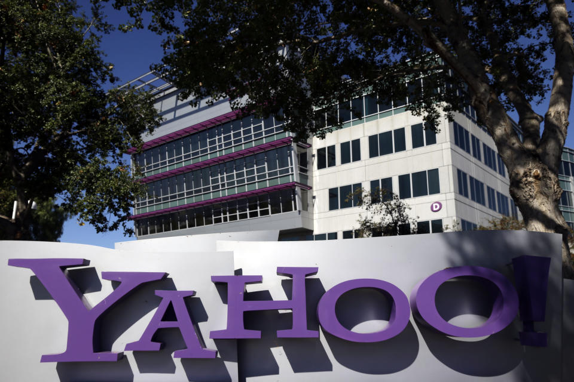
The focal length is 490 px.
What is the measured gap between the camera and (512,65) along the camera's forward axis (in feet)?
50.7

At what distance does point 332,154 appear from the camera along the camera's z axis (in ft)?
120

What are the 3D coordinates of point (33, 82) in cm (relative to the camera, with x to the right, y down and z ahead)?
(-778, -333, 1500)

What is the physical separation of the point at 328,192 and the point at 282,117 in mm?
21595

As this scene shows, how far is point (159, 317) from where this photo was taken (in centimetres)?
684

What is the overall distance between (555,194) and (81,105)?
13290mm

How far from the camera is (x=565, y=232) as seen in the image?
8.51 meters

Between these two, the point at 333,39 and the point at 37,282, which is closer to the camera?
the point at 37,282

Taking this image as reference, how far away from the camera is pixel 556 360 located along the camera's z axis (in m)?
6.76

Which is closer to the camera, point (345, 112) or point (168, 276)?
point (168, 276)

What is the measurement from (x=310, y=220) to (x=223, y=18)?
24.5 meters

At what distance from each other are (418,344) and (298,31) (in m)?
9.50

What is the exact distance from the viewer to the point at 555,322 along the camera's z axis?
6.84m

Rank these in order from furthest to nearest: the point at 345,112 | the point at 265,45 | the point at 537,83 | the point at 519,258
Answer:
the point at 345,112, the point at 537,83, the point at 265,45, the point at 519,258

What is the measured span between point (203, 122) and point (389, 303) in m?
34.2

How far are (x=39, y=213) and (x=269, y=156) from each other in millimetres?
18400

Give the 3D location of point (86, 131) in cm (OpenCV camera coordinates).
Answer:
(-688, -206, 1677)

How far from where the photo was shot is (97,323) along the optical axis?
270 inches

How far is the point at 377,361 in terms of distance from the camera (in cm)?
695

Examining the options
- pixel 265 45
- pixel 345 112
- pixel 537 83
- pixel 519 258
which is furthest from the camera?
pixel 345 112

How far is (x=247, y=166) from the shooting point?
37.5 m

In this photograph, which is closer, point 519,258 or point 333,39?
point 519,258

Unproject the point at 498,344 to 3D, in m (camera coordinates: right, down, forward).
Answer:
(2.96, 2.15, 6.85)
